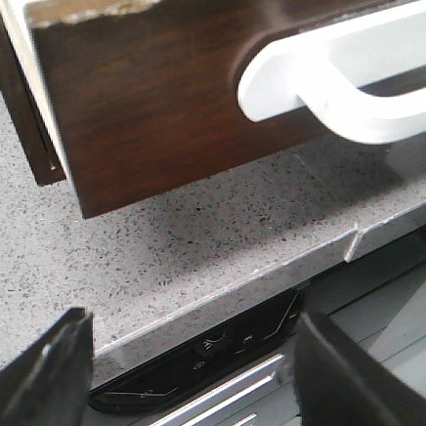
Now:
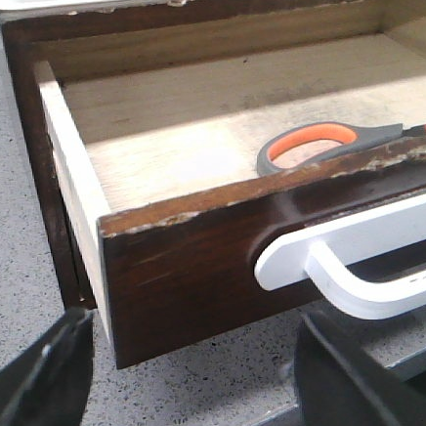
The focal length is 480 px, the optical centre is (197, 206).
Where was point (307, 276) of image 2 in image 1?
[301, 104]
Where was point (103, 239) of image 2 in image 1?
[33, 31]
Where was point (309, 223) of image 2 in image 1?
[305, 28]
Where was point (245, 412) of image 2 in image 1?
[232, 272]
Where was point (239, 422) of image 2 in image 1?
[226, 281]
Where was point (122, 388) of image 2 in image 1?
[103, 254]
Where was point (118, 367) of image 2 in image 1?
[85, 217]
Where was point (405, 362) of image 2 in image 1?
[399, 219]
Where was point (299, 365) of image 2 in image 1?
on the gripper
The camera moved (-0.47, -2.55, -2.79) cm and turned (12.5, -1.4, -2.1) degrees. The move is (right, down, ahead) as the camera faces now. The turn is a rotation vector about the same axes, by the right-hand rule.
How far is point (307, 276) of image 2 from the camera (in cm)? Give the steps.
In image 1: (301, 104)
Lens distortion: small
With the camera's turn undone = (301, 104) rotated by (-12.5, 1.4, 2.1) degrees = (313, 214)
Parallax in y = 214 - 276 = -62 px
Pixels from centre = 214 - 206 = 8 px
Depth = (focal length * move down - pixels from centre * move ahead) / parallax = (480 * (-2.55) - 8 * (-2.79)) / (-62) = (-1224 - (-22.32)) / (-62) = -1201.68 / (-62) = 19.4 cm
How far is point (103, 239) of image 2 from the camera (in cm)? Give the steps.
In image 1: (33, 31)
Lens distortion: small
With the camera's turn undone = (33, 31) rotated by (-12.5, 1.4, 2.1) degrees = (59, 138)
Parallax in y = 138 - 239 = -101 px
Pixels from centre = 138 - 206 = -68 px
Depth = (focal length * move down - pixels from centre * move ahead) / parallax = (480 * (-2.55) - (-68) * (-2.79)) / (-101) = (-1224 - 189.72) / (-101) = -1413.72 / (-101) = 14.0 cm
